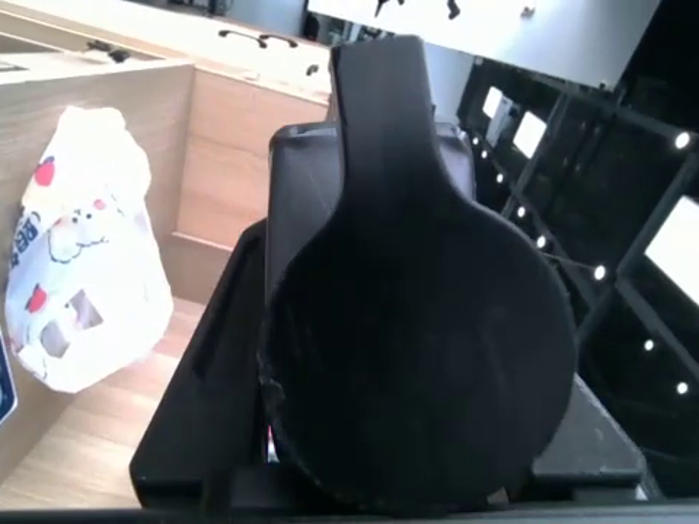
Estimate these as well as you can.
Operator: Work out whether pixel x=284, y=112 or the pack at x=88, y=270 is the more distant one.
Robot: pixel x=284, y=112
